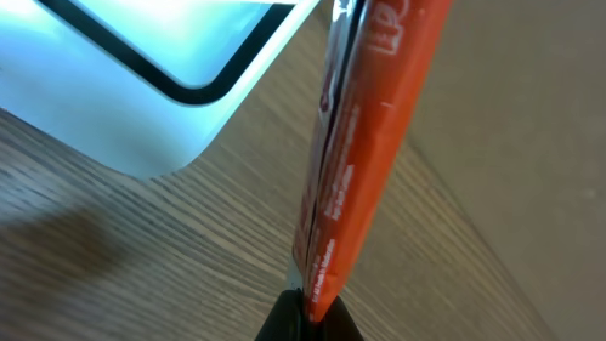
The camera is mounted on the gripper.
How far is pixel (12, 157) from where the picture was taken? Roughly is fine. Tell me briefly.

From the lens, pixel (12, 157) is about 15 centimeters away.

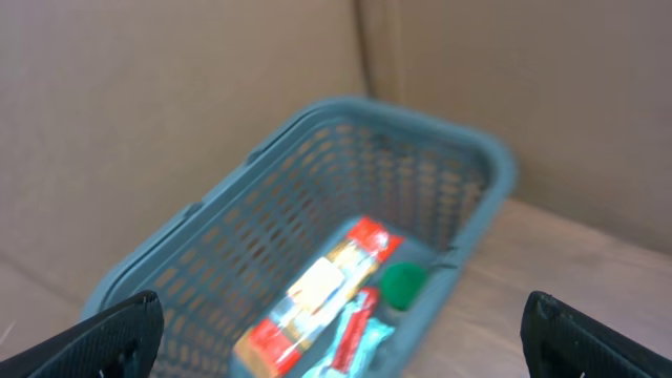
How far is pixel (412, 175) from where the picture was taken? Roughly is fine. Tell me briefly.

From the lens, pixel (412, 175) is about 49 centimeters away.

